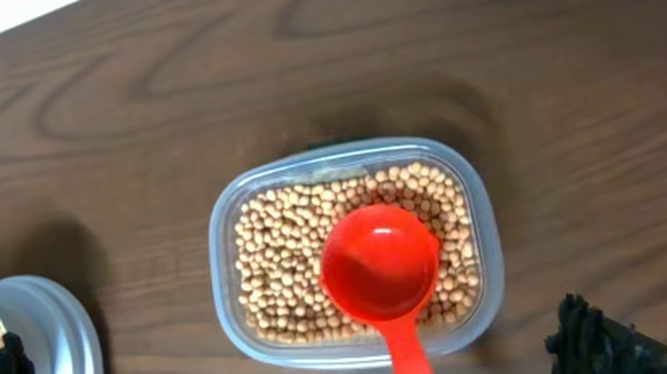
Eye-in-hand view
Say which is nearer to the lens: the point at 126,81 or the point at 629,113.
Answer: the point at 629,113
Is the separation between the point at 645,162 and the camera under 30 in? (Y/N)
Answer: Y
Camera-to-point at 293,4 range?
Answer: roughly 15.9 in
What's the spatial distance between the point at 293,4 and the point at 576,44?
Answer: roughly 7.9 in
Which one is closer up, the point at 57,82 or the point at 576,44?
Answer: the point at 576,44
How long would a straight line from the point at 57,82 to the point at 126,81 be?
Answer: roughly 2.9 in
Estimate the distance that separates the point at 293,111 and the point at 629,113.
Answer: roughly 8.5 in
